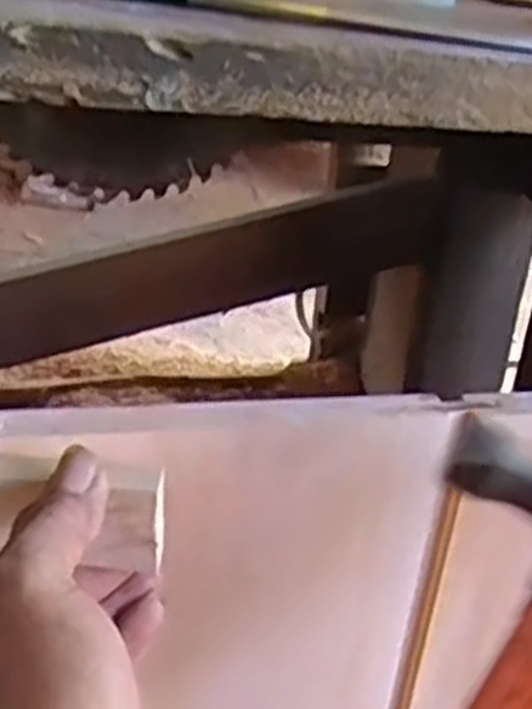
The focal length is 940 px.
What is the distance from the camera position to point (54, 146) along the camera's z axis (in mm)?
849

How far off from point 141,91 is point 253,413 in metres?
0.16

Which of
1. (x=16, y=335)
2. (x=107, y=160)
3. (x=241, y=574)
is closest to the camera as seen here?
(x=241, y=574)

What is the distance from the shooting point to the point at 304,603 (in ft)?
1.39

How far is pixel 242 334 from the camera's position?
2.19 m

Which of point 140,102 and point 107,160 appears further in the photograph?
point 107,160

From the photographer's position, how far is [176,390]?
161.0 cm

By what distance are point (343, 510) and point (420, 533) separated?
0.177ft

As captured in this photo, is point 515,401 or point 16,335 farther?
point 16,335

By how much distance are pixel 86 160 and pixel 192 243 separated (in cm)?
23.5

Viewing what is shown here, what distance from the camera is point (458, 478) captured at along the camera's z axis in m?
0.34

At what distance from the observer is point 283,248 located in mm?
1241

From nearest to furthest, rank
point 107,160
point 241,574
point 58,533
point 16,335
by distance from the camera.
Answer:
point 58,533
point 241,574
point 107,160
point 16,335

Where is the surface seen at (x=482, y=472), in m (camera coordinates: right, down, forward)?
(0.077, 0.042, 0.329)

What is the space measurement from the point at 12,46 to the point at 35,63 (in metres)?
0.01

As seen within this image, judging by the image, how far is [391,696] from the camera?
0.48 metres

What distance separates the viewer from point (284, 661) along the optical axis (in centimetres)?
44.9

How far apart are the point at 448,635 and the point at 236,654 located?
0.382ft

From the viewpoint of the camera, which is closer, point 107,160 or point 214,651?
point 214,651

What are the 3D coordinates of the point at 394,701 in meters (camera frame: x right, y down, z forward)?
(0.067, 0.181, 0.482)

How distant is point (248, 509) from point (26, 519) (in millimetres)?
105

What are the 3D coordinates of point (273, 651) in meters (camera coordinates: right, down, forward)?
(0.004, 0.141, 0.443)

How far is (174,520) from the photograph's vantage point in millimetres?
390
